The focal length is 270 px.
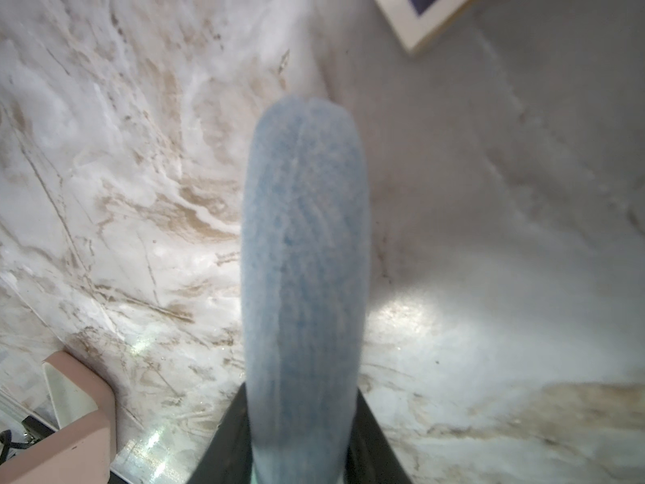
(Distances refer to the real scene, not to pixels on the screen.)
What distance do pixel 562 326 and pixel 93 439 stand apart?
0.304 m

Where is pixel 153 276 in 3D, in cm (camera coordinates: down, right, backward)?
(1.7, -9.3, -14.1)

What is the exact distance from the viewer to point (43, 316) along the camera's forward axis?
208 mm

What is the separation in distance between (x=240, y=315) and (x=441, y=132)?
11.1cm

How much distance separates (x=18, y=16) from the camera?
9.8 cm

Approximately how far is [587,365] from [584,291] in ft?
0.087

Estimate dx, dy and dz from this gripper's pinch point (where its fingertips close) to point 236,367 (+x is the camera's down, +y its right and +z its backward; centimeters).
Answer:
(1.7, -4.2, -5.7)

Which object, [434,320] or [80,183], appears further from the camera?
[80,183]

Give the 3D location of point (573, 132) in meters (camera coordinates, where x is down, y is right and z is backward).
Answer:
(-0.024, 0.060, -0.071)

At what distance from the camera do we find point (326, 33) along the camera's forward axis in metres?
0.075

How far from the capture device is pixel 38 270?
0.582 ft

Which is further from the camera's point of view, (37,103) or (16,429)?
(16,429)

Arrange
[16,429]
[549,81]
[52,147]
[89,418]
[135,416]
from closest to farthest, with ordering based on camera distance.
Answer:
[549,81] < [52,147] < [89,418] < [135,416] < [16,429]

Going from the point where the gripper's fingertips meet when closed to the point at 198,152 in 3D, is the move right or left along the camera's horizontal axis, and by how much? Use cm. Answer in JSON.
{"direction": "left", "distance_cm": 4.0}

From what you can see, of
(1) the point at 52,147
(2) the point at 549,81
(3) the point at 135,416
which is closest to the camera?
(2) the point at 549,81

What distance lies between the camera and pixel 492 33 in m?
0.067

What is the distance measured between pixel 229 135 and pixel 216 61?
0.021 meters

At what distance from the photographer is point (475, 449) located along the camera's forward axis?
12.4 cm

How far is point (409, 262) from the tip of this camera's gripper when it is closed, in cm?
5.8

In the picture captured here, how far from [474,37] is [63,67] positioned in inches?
5.84

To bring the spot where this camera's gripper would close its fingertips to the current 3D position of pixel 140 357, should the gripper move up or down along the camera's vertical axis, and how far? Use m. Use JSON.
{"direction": "down", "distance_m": 0.026}

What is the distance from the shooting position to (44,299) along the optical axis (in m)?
0.194

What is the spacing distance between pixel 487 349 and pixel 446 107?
0.078m

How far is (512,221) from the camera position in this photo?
0.271 ft

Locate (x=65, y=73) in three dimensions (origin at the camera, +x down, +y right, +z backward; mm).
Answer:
(-65, -107, -103)

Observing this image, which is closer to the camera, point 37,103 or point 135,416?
point 37,103

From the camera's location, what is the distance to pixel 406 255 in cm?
9.6
